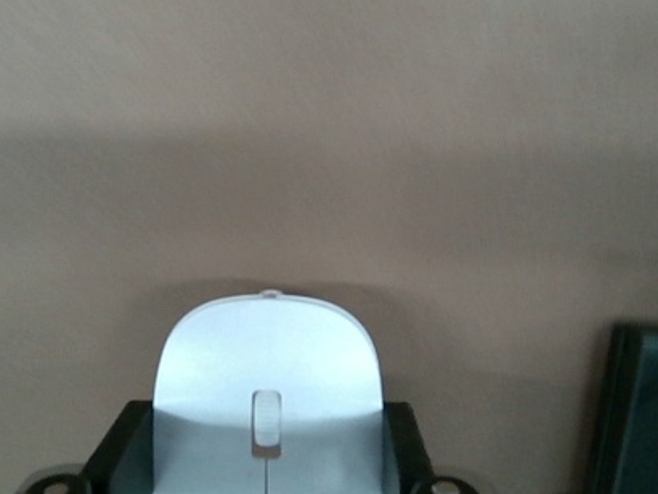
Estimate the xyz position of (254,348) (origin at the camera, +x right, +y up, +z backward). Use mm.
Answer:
(-17, -23, -145)

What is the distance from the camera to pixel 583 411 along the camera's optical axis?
6.99 inches

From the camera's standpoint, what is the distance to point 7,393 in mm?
176

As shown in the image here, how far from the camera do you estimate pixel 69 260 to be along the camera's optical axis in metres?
0.168

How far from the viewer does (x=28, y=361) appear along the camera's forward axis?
0.572 ft

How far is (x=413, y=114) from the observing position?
0.526ft

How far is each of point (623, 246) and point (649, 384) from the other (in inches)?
1.43

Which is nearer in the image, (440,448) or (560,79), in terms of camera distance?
(560,79)

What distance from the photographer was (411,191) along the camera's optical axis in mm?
165

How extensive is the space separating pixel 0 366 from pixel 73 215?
50mm

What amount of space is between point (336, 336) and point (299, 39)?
0.246 ft

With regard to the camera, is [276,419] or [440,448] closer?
[276,419]

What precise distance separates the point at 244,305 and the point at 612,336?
102mm

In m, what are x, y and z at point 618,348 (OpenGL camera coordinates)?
(0.077, -0.027, -0.169)

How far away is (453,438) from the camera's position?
7.06 inches

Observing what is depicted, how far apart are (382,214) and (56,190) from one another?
8.8cm

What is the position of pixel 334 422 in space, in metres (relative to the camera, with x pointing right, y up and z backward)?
(0.001, -0.041, -0.147)

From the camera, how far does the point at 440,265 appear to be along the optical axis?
0.554 feet

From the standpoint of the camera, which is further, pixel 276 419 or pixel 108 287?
pixel 108 287

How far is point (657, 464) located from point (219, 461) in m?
0.116

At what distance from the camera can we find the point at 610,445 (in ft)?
0.563
